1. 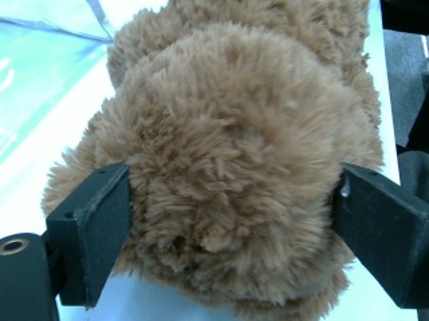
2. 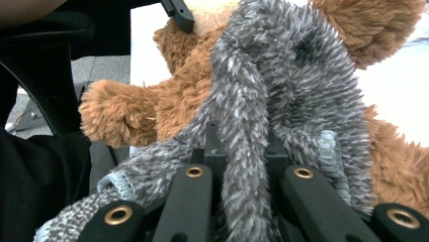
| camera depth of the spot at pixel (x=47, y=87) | 40.0 cm |
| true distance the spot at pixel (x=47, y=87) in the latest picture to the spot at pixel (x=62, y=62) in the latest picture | 5.7 cm |
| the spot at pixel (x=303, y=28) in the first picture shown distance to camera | 12.9 cm |
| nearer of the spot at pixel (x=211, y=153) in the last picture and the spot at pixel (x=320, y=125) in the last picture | the spot at pixel (x=211, y=153) in the last picture |
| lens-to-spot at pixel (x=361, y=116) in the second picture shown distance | 10.4 cm |
